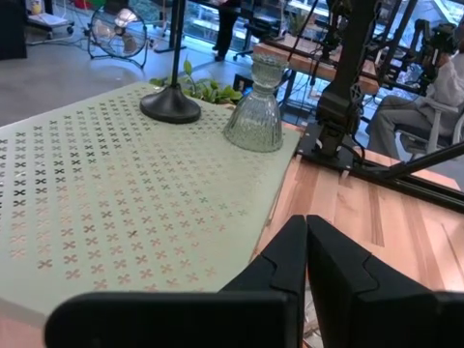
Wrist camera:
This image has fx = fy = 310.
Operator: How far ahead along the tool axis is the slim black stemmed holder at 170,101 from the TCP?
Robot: 269 mm
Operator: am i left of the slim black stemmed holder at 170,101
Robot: no
